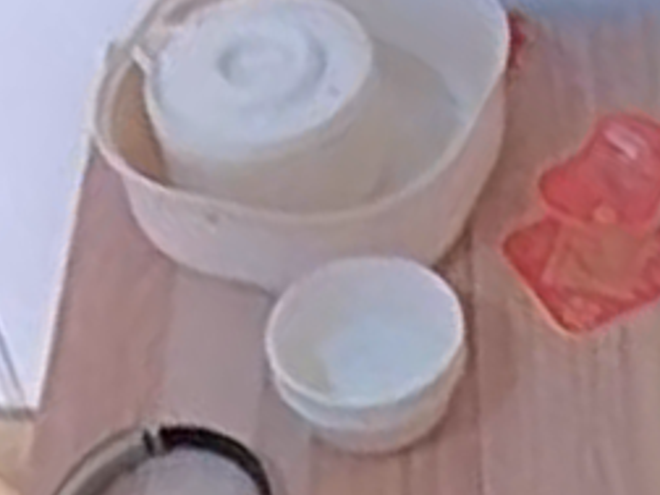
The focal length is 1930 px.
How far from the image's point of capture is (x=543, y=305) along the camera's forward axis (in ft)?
2.173

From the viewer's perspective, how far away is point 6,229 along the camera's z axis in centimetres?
94.2

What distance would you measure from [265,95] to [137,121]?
4.4 cm

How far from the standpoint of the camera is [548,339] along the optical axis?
652 mm

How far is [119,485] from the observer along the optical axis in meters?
0.635

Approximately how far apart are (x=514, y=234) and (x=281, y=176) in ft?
0.279

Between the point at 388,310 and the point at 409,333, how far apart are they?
1.1 centimetres

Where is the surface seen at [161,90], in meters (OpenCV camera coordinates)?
(-0.058, -0.055, 0.683)

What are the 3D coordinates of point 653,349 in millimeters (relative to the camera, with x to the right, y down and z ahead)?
(108, 35, 644)

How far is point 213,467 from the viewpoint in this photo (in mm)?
635

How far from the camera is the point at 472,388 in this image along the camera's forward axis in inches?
25.28

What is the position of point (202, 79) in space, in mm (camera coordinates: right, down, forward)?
(-43, -58, 681)

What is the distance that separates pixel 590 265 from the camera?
67.0cm

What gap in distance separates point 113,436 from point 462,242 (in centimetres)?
14.1

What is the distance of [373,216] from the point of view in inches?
26.53

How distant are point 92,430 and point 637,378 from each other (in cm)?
17.9

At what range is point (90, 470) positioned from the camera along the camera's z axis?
2.062 feet
